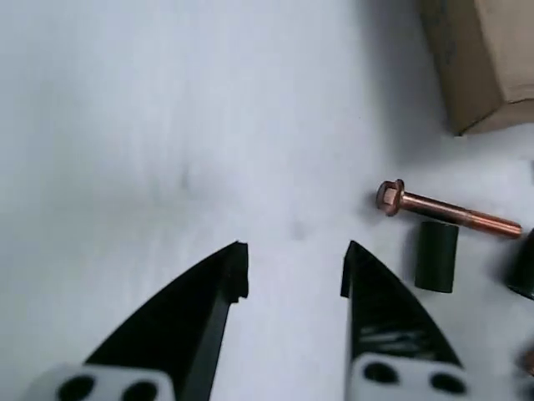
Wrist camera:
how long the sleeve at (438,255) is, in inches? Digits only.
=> 1.3
